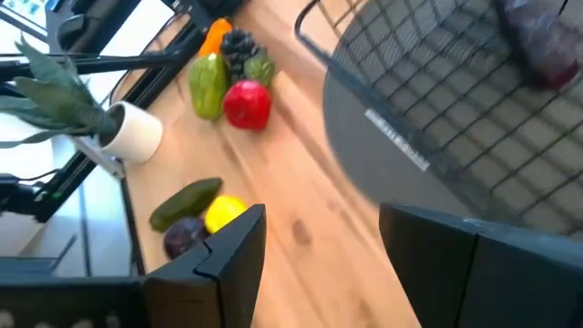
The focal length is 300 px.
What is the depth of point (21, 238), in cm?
237.4
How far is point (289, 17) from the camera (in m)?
0.472
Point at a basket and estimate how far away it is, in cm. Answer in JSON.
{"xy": [486, 131], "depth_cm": 27.6}
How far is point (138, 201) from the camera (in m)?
0.520
